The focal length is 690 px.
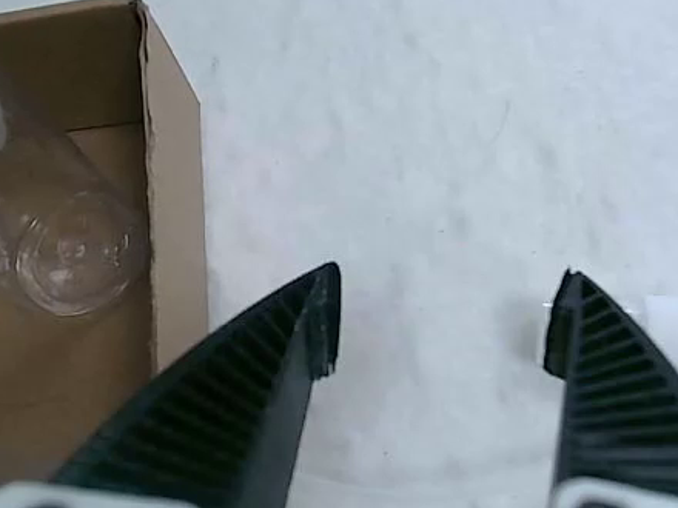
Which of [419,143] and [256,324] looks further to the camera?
[419,143]

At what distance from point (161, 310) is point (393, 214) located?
7.8 centimetres

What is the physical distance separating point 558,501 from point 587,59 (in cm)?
17.7

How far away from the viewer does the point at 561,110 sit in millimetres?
214

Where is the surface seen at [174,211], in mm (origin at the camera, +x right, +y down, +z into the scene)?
(-42, -11, 183)

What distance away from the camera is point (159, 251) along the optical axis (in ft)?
0.544

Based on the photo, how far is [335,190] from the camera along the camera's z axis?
0.703ft

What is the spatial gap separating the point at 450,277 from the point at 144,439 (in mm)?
121

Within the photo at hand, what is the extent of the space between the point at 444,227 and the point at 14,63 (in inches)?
5.05

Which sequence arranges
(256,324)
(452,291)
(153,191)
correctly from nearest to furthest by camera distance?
1. (256,324)
2. (153,191)
3. (452,291)

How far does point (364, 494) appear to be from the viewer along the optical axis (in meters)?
0.181

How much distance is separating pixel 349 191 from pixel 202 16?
0.089 metres

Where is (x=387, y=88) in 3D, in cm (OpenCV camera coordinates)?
(1.6, -5.5, 22.5)

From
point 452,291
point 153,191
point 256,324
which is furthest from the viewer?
point 452,291

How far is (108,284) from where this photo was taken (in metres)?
0.213

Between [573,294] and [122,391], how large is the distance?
134 mm

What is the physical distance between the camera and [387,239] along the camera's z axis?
0.677 ft

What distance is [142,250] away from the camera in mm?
215

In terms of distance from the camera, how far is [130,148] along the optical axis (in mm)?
227

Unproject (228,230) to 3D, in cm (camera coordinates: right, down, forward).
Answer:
(-3.3, -0.7, 21.4)

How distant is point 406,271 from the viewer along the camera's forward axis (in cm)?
20.2

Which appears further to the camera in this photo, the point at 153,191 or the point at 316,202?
the point at 316,202

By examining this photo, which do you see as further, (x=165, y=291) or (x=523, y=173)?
(x=523, y=173)
